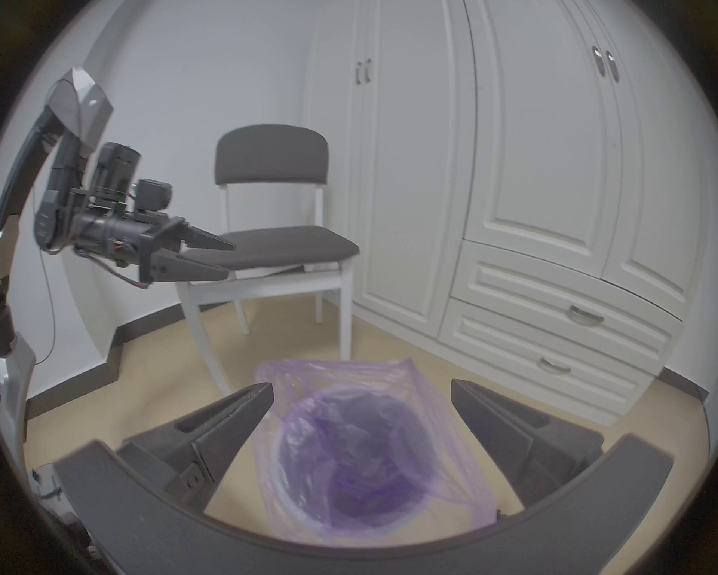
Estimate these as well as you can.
If you stretched a string from point [422, 127] straight to point [287, 129], how long would it be, in centimeters? Round it. Digits only.

43

Estimate the distance that separates point [219, 352] and point [470, 198]. Give it in centimeters. Round it. Digits only.

101

Point [470, 198] — depth, in centimeters? Round it. Digits only.

46

point [219, 352] vs point [422, 127], which is further away

point [219, 352]

the depth at point [287, 129], in centimeters? Round it. Digits only.

51

Which is the more distant of point [280, 190] and point [448, 338]?

point [280, 190]

So how far away from us is point [210, 395] in this picture, in centimeters? Round it. Digits only.

47

